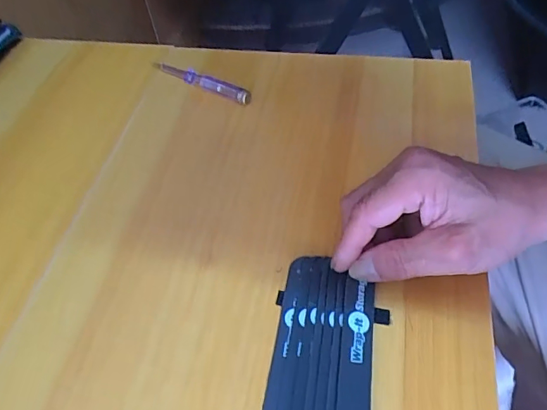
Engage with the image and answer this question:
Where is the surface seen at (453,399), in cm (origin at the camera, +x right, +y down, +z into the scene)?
(10.1, 10.9, 25.1)

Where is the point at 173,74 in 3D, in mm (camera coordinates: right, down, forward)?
(-97, -127, 434)

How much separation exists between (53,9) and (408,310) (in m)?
0.769

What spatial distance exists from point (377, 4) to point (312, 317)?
1.207 metres

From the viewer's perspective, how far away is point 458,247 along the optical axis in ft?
0.803

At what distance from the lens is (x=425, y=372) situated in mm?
259

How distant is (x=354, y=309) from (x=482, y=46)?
4.226 feet

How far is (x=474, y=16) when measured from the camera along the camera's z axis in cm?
135.8

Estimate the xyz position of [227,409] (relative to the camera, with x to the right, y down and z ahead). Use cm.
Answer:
(-2.6, 11.7, 25.5)

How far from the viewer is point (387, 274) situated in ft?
0.886

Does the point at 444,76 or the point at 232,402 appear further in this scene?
the point at 444,76

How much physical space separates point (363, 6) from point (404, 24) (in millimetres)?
177

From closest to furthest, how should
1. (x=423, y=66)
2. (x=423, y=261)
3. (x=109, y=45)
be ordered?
(x=423, y=261) < (x=423, y=66) < (x=109, y=45)

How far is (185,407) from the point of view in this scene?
256mm

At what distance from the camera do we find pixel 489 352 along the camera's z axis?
0.873 ft

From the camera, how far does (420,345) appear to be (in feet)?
0.875

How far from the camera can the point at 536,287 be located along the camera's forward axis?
36.9 cm

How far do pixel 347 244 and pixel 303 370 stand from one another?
0.078 m

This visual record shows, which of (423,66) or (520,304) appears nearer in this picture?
(520,304)

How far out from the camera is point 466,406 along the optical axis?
0.250 metres

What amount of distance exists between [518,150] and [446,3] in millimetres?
1071

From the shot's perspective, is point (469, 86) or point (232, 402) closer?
point (232, 402)

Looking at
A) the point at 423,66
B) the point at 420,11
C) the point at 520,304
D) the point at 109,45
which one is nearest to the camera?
the point at 520,304
